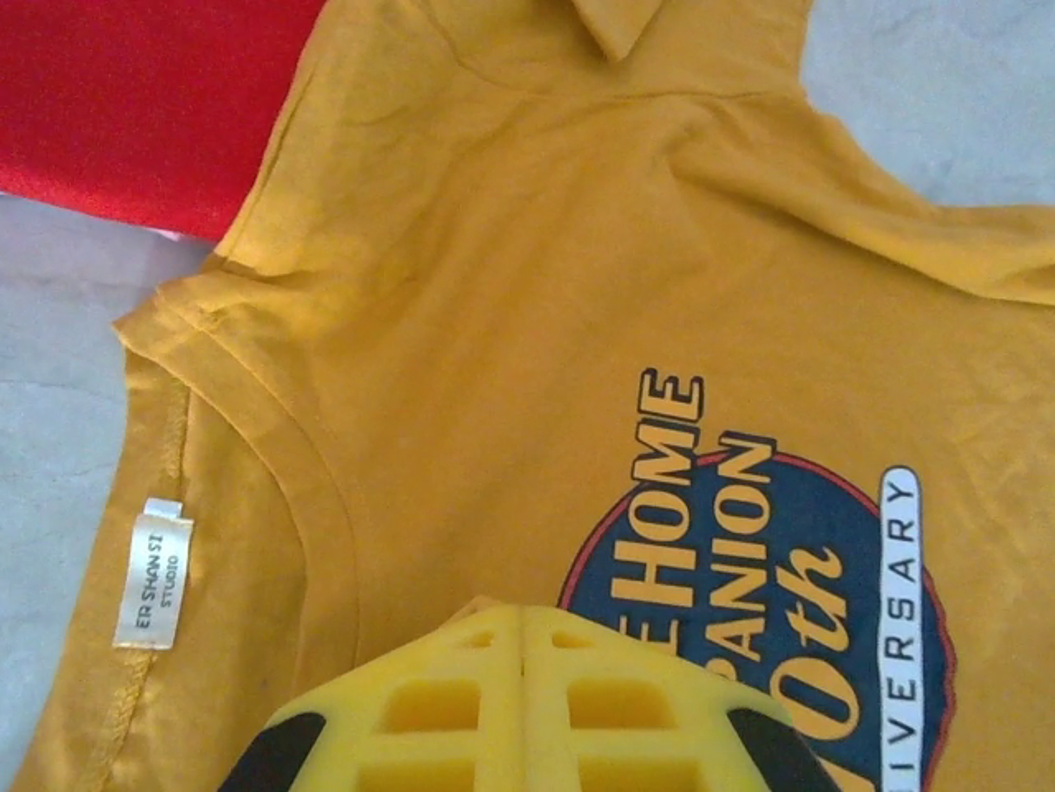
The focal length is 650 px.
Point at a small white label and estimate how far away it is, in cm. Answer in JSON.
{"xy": [152, 573], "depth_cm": 19.8}
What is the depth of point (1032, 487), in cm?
27.0
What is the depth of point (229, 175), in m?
0.19
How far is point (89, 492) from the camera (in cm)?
20.2
